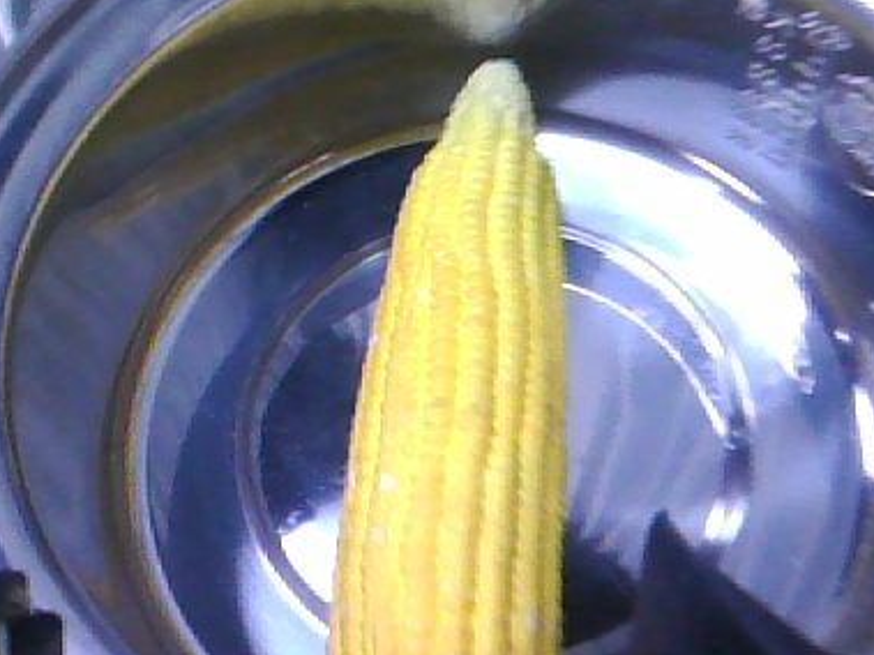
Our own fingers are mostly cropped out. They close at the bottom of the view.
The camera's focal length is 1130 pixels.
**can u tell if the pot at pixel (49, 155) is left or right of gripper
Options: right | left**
left

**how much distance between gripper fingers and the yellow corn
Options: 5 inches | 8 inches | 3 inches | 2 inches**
5 inches

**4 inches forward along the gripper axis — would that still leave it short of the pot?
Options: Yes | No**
Yes

